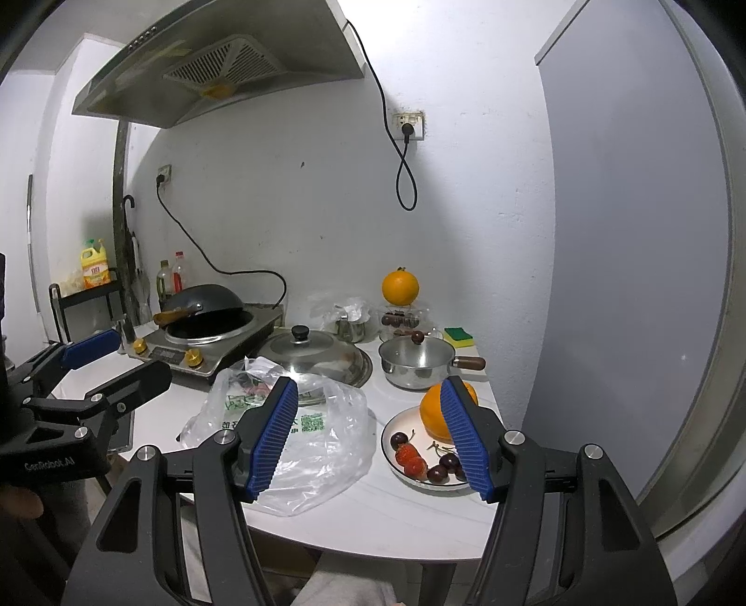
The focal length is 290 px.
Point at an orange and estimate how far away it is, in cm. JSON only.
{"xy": [400, 287], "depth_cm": 70.1}
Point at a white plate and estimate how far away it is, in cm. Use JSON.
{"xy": [408, 419], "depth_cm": 45.4}
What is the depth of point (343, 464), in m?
0.36
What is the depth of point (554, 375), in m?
0.54
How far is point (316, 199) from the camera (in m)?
0.84
